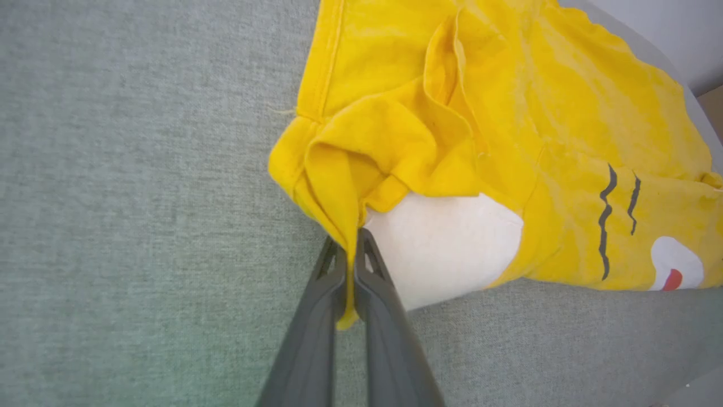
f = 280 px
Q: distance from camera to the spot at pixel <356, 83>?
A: 12.7 cm.
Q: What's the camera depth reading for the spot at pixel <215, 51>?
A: 11.6 cm.
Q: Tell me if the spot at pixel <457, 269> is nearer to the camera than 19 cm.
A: Yes.
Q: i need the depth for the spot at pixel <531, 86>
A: 17.0 cm.
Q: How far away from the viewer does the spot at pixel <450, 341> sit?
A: 12.6 cm.
